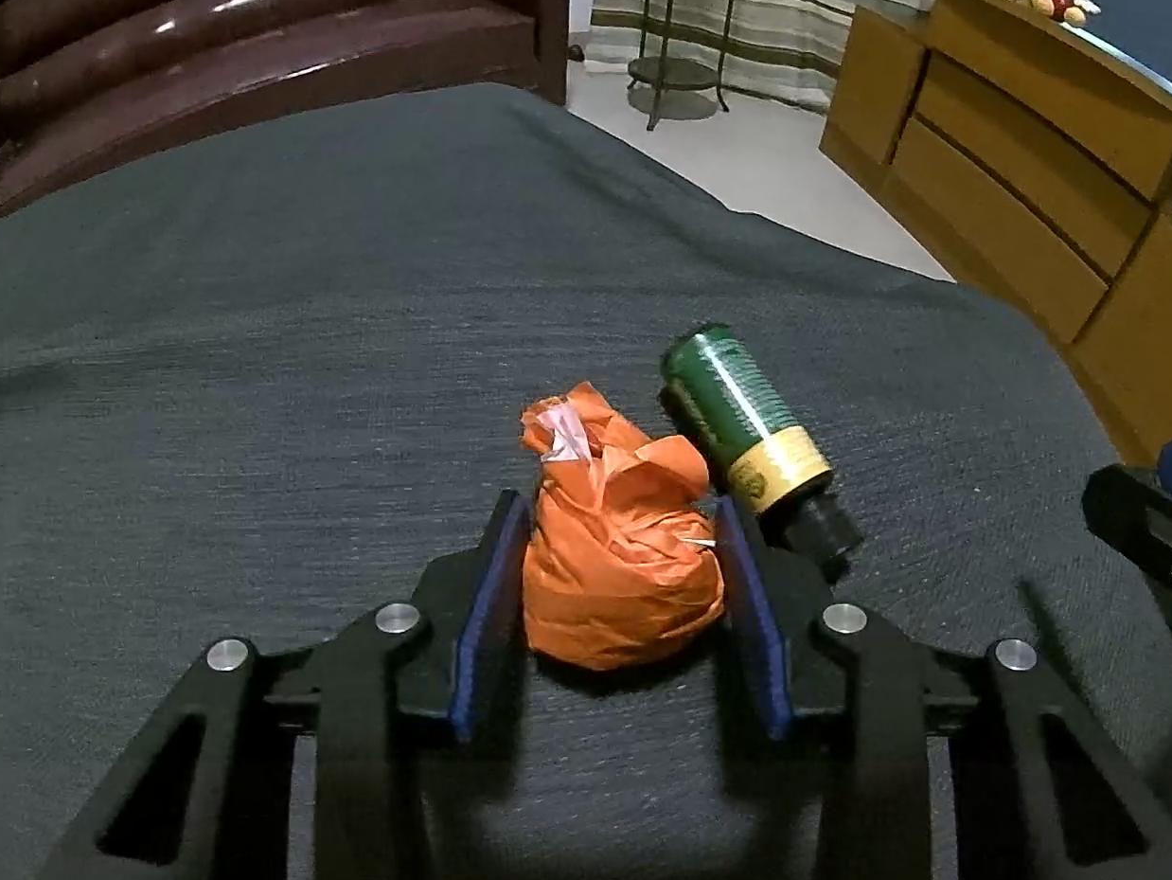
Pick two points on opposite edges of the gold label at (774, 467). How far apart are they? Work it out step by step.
Real size ≈ 1.4 cm
Edges: (759, 442), (790, 492)
Size in the image = √((790 − 759)² + (492 − 442)²) = 59 px
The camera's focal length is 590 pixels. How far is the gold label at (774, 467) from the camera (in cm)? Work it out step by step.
Depth = focal length × real size / size in the image = 590 × 1.4 / 59 = 14.0 cm
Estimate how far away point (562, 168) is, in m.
0.31
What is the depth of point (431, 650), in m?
0.07
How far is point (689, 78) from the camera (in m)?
1.64
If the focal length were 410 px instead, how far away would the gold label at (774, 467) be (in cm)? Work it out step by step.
Depth = focal length × real size / size in the image = 410 × 1.4 / 59 = 9.7 cm
